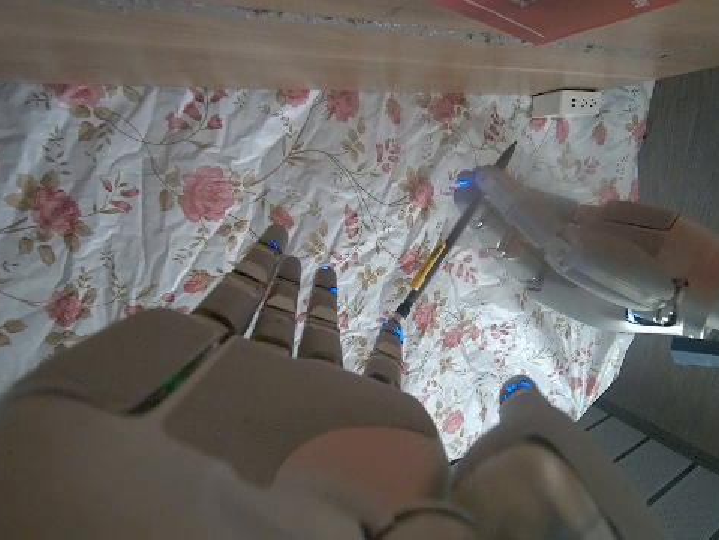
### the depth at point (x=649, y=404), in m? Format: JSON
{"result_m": 1.83}

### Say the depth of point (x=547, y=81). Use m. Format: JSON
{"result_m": 0.63}

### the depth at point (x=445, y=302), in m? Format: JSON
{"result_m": 0.72}

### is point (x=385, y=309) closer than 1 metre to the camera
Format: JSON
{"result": true}

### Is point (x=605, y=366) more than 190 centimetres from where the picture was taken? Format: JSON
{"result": false}

